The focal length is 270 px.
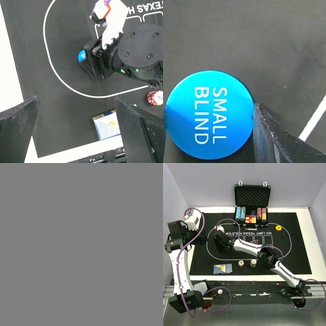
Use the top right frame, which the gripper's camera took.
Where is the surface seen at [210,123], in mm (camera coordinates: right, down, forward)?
(-18, 22, 143)

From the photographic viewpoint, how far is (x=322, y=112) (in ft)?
0.492

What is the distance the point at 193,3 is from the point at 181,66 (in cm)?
3.8

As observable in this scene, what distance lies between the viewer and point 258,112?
13.5 cm

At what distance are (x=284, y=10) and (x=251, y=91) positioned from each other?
0.048 meters

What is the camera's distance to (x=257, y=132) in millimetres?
128

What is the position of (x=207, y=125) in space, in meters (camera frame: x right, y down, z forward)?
(-0.020, 0.024, 0.143)

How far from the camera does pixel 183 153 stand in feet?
0.529

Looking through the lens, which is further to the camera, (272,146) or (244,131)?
(244,131)

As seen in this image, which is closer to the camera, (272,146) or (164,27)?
(272,146)

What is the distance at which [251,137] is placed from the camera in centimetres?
15.5

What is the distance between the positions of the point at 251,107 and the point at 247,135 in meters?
0.015

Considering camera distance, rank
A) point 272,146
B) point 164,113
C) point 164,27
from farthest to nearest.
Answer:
point 164,27
point 164,113
point 272,146

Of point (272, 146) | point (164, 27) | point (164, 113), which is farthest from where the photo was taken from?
point (164, 27)

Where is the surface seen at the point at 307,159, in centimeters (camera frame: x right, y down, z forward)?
(1.8, 2.2, 7.9)

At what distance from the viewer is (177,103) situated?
142 mm

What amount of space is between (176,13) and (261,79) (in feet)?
0.210

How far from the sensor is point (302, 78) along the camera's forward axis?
0.493 feet

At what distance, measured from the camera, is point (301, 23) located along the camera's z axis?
0.487 ft

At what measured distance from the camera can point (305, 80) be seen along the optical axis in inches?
5.91

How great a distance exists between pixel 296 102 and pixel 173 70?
0.074m

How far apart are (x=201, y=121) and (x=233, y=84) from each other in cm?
2.6

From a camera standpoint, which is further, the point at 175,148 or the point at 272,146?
the point at 175,148
